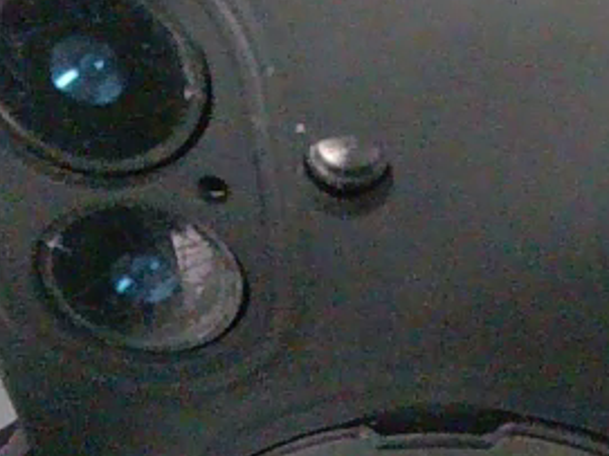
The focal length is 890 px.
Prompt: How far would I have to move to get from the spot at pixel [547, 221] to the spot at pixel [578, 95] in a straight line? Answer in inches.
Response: 0.4 inches

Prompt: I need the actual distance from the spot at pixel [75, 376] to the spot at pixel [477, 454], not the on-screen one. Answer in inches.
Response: 1.4 inches

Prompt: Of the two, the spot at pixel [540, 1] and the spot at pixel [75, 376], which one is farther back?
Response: The spot at pixel [75, 376]

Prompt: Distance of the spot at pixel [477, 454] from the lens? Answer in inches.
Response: 3.2 inches

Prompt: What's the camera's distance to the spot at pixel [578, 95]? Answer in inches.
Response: 2.4 inches

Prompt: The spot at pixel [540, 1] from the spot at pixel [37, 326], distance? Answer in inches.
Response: 1.9 inches

